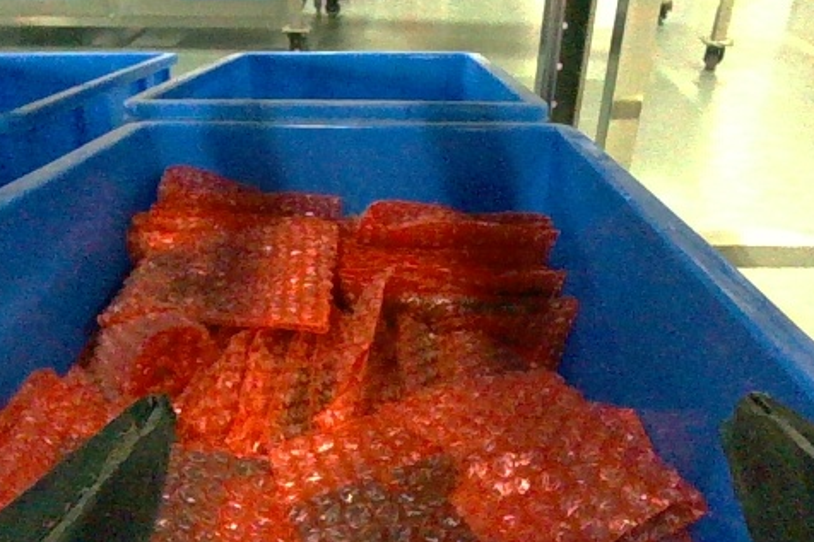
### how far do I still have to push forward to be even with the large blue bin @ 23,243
about 24 centimeters

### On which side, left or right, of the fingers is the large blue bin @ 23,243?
left

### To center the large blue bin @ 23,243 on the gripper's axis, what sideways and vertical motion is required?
20 centimeters left, 10 centimeters down

